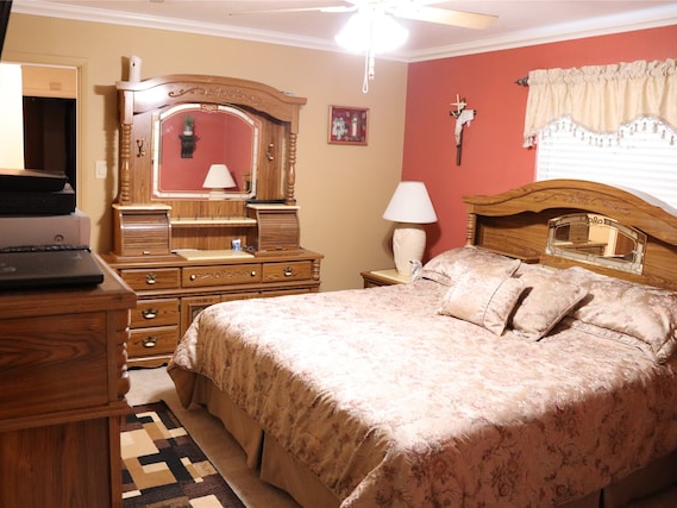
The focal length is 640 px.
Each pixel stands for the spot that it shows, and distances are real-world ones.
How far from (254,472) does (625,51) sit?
10.0 feet

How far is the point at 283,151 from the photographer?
4.86 m

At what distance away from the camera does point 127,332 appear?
3.92ft

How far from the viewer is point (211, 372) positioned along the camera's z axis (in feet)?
10.6

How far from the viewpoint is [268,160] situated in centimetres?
483

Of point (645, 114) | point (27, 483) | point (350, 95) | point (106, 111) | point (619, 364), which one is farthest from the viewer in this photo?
point (350, 95)

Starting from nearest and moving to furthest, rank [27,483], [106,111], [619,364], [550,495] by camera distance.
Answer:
[27,483], [550,495], [619,364], [106,111]

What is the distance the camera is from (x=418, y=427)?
81.8 inches

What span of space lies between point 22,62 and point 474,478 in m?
3.58

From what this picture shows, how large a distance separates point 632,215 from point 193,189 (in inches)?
113

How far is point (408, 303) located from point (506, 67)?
1.90 m

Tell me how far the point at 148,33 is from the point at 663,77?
10.4ft

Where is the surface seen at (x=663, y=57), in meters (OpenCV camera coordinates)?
(1.75, -1.06, 3.46)

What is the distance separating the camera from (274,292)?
4.57 meters

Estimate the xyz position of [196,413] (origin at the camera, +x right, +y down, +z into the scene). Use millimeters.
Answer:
(-788, 887, 3520)

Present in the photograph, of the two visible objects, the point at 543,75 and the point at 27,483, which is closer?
the point at 27,483

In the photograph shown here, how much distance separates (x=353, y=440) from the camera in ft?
7.19

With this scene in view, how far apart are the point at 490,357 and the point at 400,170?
2893mm

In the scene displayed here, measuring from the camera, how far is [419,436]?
204 centimetres

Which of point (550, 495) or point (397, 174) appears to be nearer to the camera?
point (550, 495)

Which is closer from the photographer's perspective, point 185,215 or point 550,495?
point 550,495

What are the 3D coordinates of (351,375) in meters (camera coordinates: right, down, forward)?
(0.05, 0.48, 2.49)

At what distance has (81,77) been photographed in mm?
4092
